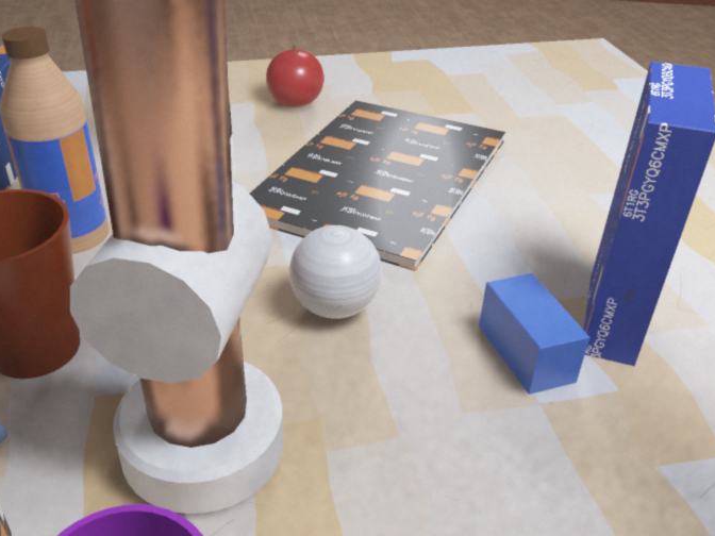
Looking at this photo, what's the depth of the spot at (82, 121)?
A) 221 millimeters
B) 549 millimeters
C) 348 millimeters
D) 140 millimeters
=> B
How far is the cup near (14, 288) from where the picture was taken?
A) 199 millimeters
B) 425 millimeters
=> B
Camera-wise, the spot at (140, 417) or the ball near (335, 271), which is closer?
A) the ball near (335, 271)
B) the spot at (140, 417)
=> B
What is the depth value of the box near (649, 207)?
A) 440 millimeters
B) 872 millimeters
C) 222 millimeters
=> A
